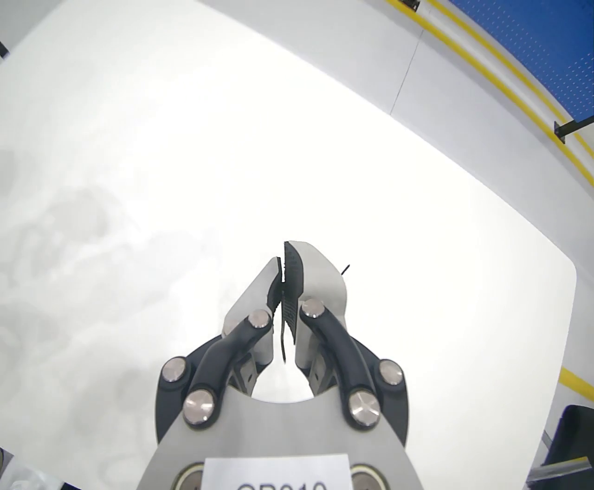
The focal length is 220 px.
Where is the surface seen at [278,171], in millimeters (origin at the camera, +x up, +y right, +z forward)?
(98, -11, 299)

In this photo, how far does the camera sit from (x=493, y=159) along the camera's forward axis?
1355mm

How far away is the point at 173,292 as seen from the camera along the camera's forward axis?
0.251 metres

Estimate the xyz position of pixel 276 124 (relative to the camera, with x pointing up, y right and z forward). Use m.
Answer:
(0.170, -0.014, 0.310)

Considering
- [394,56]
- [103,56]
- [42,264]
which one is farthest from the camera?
[394,56]

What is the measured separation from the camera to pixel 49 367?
21.5cm

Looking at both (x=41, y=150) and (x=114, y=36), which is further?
(x=114, y=36)

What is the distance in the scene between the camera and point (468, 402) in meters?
0.304

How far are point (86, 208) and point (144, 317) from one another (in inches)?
5.45

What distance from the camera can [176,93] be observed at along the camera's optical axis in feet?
0.950

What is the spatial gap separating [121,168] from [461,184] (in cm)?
50.3

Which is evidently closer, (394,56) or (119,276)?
(119,276)

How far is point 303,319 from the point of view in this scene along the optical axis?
8.4 cm

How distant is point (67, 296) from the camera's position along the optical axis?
0.752ft

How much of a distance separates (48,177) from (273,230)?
26.2 centimetres

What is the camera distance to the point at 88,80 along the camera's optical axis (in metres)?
0.270

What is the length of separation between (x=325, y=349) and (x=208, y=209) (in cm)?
23.8
